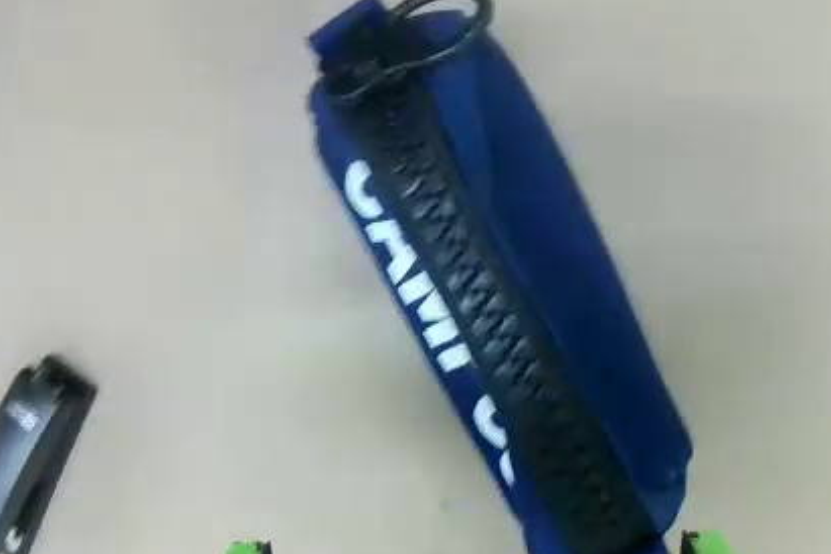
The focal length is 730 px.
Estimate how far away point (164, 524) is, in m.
0.335
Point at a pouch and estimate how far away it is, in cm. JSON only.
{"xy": [492, 354], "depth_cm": 21.5}
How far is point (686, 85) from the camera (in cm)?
28.0
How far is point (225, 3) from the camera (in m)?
0.287
